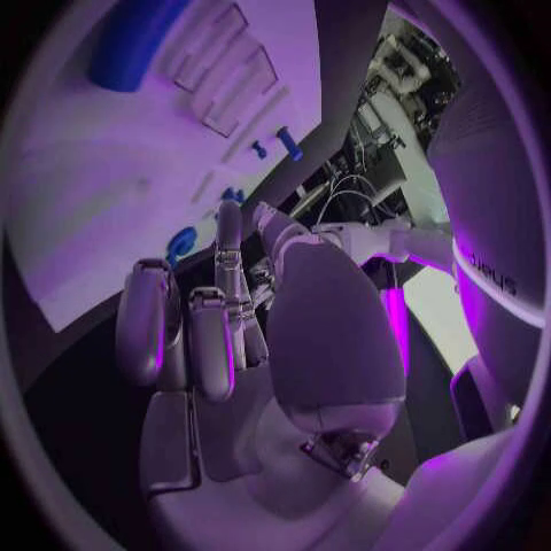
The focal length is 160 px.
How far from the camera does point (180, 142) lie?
0.354 feet

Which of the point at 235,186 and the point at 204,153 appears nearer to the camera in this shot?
the point at 204,153

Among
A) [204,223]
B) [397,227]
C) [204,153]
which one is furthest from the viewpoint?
[397,227]

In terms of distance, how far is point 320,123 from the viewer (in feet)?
0.844

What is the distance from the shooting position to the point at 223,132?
0.114 m

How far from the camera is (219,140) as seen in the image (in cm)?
14.2

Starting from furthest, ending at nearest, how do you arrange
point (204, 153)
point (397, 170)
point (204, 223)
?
point (397, 170), point (204, 223), point (204, 153)

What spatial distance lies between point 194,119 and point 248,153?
0.108 m

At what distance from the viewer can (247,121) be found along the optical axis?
0.142 metres

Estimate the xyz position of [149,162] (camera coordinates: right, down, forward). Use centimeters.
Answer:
(-10.7, -7.9, 9.7)

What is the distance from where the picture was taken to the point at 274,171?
330 millimetres

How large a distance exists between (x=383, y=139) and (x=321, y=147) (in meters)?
1.395

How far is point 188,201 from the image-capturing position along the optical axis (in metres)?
0.190

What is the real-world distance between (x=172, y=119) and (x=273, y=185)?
35.1 cm

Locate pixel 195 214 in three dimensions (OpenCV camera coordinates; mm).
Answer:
(-126, -80, 230)

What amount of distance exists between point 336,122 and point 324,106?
0.426ft

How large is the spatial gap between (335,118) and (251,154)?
0.244m

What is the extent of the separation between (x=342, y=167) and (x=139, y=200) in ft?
2.697

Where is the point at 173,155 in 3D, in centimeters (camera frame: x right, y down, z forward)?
(-9.3, -9.1, 11.3)

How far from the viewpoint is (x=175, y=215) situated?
0.617ft

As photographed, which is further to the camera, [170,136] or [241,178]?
[241,178]

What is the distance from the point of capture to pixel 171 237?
0.731 feet

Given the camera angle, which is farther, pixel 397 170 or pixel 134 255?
pixel 397 170
